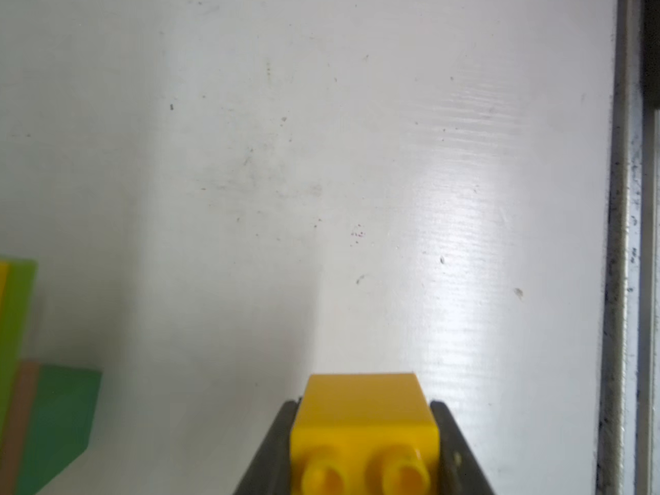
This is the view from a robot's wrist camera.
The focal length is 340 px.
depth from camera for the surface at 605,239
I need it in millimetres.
Roughly 170 millimetres.
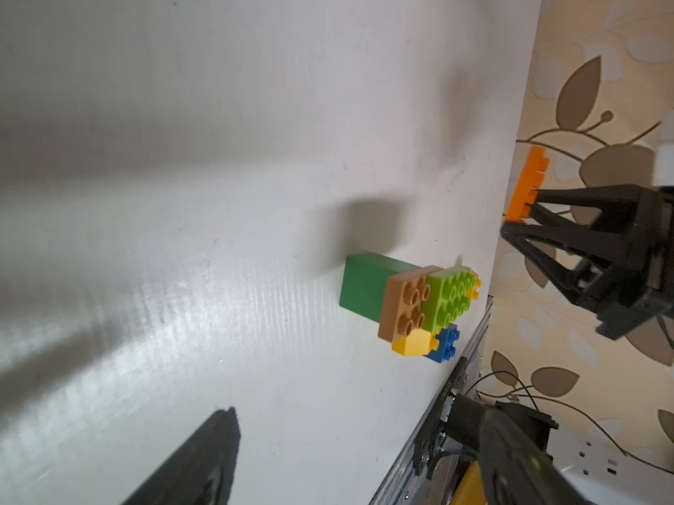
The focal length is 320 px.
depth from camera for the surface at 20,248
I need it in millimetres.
Roughly 83 millimetres.
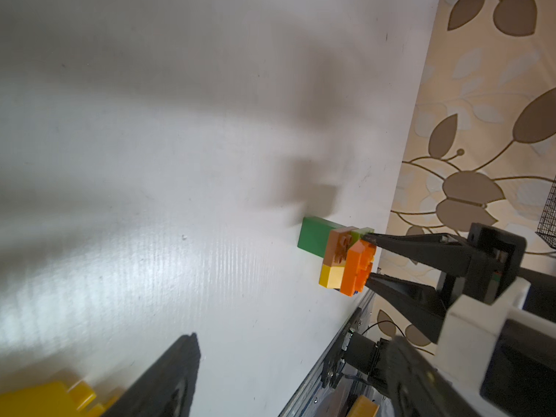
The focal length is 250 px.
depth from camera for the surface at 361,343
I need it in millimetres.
Roughly 512 millimetres.
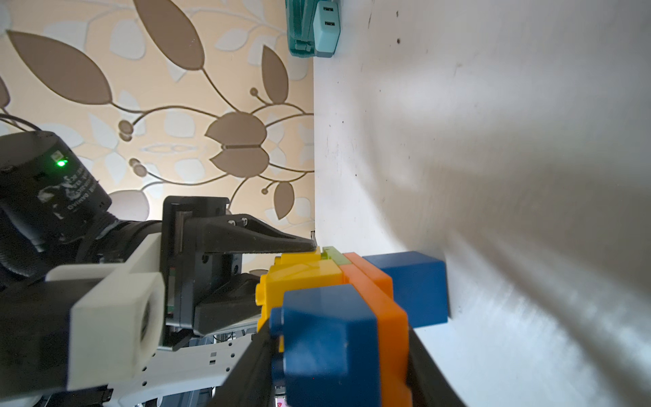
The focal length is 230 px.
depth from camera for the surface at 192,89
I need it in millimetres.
Roughly 508 millimetres.
